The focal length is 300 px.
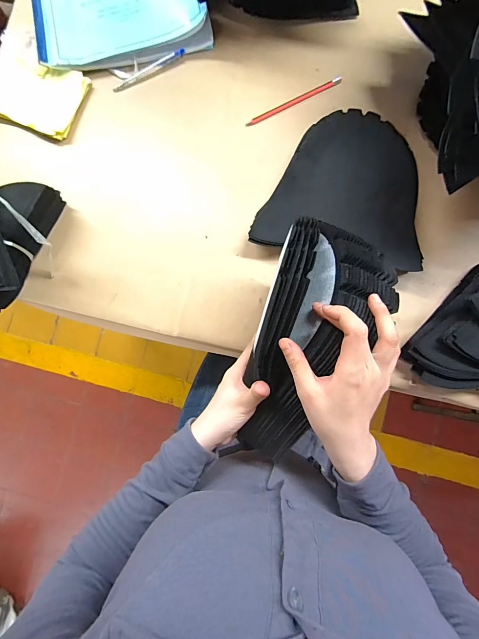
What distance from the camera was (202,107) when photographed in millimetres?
522

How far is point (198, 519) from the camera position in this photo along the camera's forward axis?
0.24 metres

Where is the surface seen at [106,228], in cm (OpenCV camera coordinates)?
(-22.4, -15.4, 51.3)

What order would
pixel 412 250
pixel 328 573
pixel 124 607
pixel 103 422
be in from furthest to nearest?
pixel 103 422, pixel 412 250, pixel 328 573, pixel 124 607

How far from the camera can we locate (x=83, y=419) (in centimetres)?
121.5

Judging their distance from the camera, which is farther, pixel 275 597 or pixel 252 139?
pixel 252 139

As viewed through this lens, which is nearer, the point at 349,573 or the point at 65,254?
the point at 349,573

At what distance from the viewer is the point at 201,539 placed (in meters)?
0.22

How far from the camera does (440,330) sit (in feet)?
1.42

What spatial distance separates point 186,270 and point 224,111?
0.28m

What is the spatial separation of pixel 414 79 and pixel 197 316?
52.8cm

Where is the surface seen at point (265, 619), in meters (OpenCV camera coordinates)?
(0.017, 0.190, 0.193)

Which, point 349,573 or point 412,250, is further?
point 412,250

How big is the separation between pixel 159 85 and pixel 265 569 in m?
0.68

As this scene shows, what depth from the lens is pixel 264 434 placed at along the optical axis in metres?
0.35

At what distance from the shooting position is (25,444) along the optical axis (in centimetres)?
122.3

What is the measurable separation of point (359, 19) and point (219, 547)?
0.77 m

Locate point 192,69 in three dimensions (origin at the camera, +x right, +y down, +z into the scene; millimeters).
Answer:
(-80, -427, 521)

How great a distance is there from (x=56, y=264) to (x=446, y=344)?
2.004ft

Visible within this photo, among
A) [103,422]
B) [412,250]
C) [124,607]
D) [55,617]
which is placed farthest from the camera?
[103,422]

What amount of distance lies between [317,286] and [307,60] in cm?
45.1

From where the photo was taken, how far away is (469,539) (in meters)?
1.16

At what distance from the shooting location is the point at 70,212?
0.51 meters
